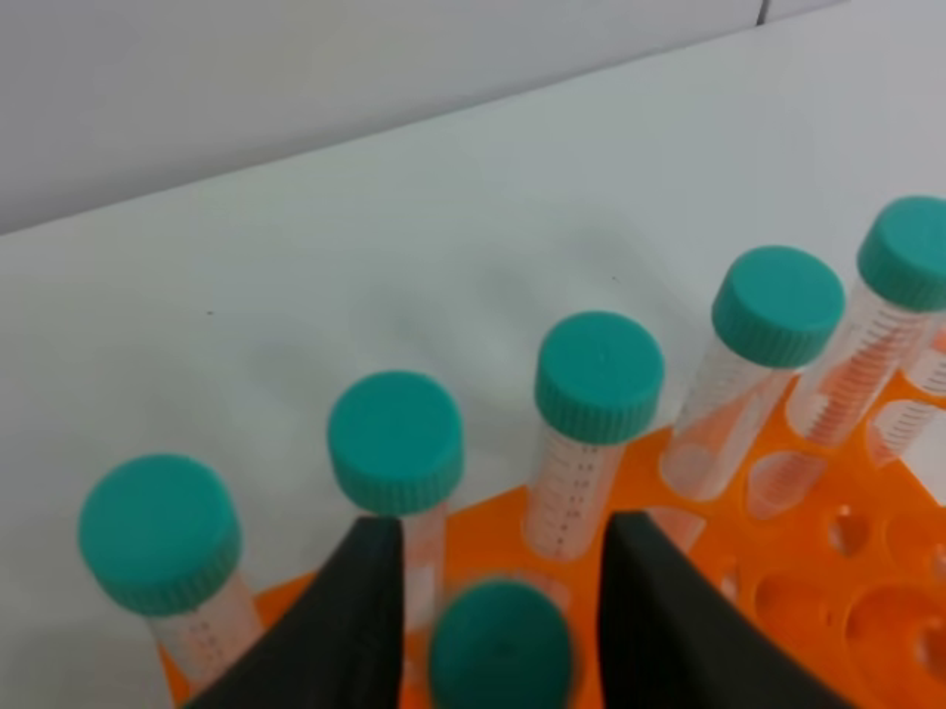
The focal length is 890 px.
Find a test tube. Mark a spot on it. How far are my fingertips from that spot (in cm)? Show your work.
Where the fingertips would meet: pixel (506, 577), depth ≈ 12.4 cm
Test tube: pixel (501, 646), depth ≈ 10.6 cm
Ahead = object depth − fingertip depth = 10.6 − 12.4 = -1.8 cm
Right of the fingertips ≈ -0.1 cm
Down from the fingertips ≈ 0.4 cm
Total distance = √(ahead² + right² + down²) = √((-1.8)² + (-0.1)² + 0.4²) = 1.8 cm
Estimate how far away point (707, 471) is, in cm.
19.0
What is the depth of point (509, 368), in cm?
28.2
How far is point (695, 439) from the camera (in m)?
0.187
